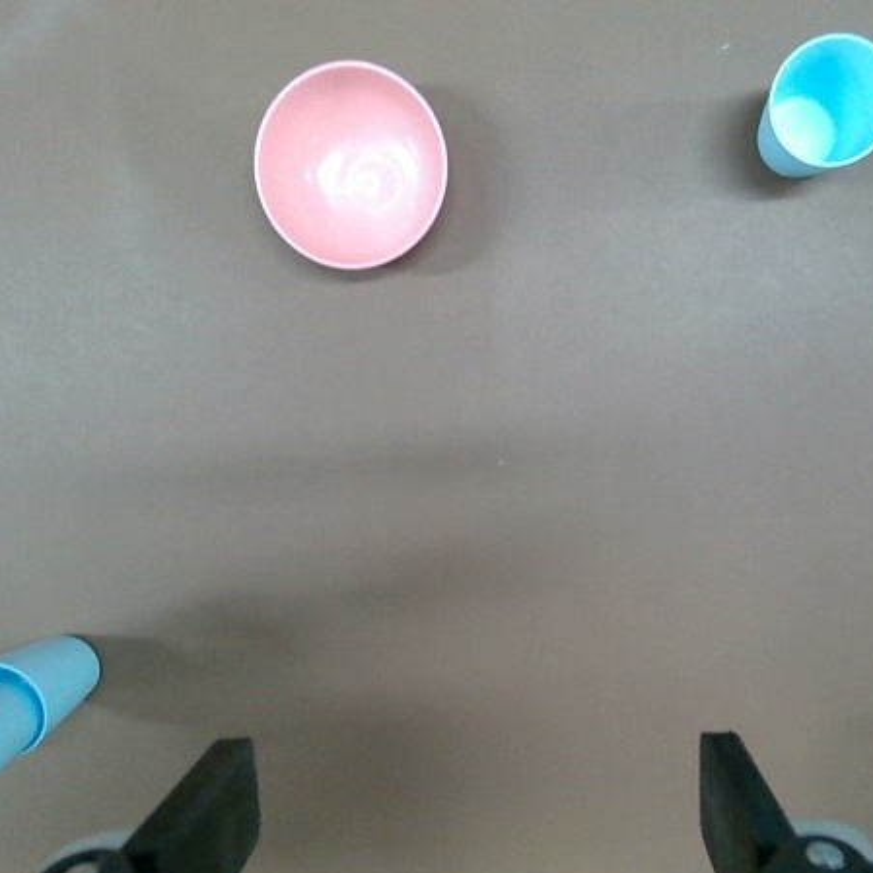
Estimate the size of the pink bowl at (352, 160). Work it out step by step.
True span ≈ 13.7 cm
Opposite edges: (350, 61), (350, 269)
Span in pixels = 269 - 61 = 208 px
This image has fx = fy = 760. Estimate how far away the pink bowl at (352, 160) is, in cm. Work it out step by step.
Depth = focal length * true span / span in pixels = 760 * 13.7 / 208 = 50.1 cm
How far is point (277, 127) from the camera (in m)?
0.514
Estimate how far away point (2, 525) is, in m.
0.631
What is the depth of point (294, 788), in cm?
65.0
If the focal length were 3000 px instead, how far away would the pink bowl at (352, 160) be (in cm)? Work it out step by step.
Depth = focal length * true span / span in pixels = 3000 * 13.7 / 208 = 197.6 cm
